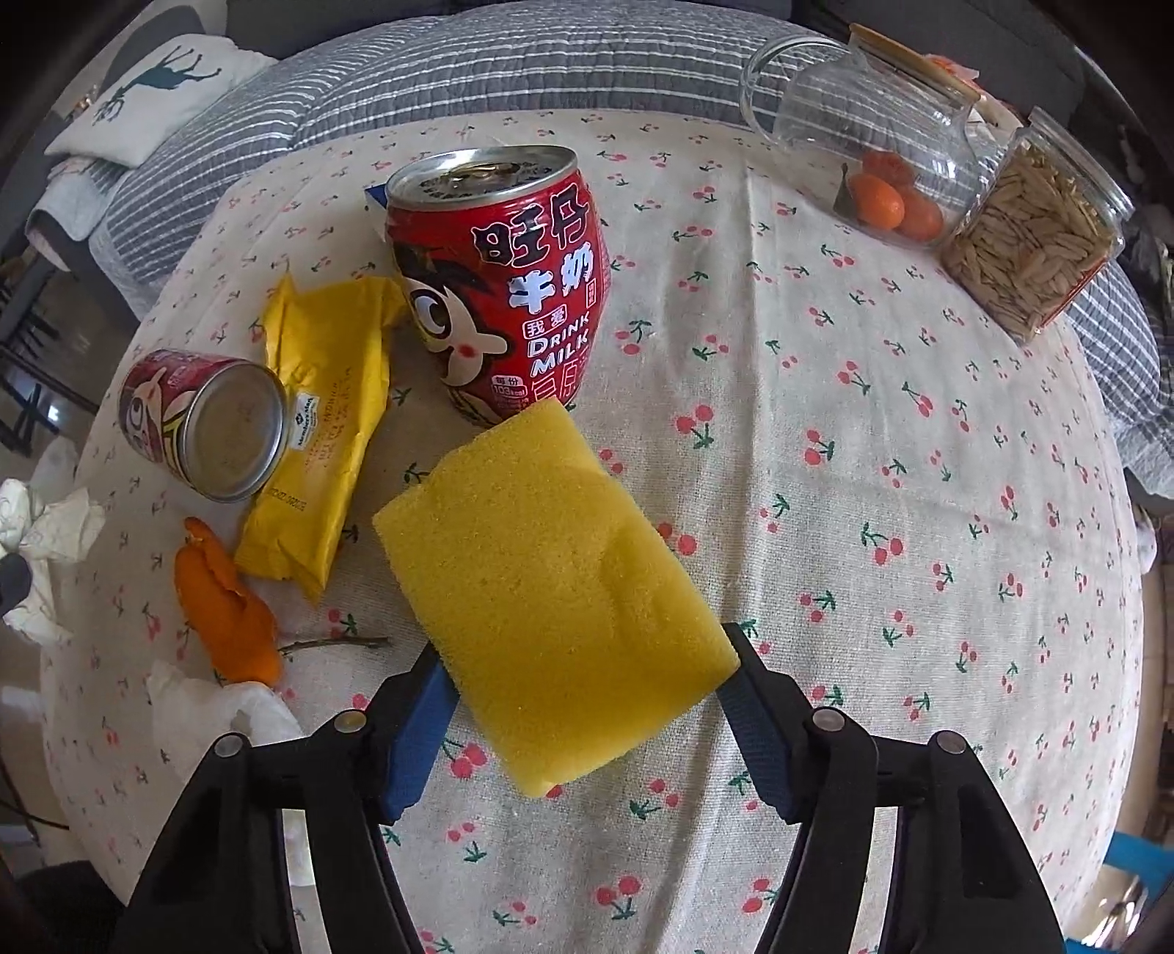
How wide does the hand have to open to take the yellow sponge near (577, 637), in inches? The real width of the yellow sponge near (577, 637) is roughly 2.3 in.
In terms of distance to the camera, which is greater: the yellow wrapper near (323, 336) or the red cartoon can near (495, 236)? Of the yellow wrapper near (323, 336) and the red cartoon can near (495, 236), the one with the larger depth is the yellow wrapper.
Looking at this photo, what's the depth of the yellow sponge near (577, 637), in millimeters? The yellow sponge near (577, 637) appears at a camera distance of 98 mm.
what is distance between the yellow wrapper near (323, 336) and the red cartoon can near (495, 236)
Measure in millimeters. The segment joining the yellow wrapper near (323, 336) and the red cartoon can near (495, 236) has a length of 107 mm.
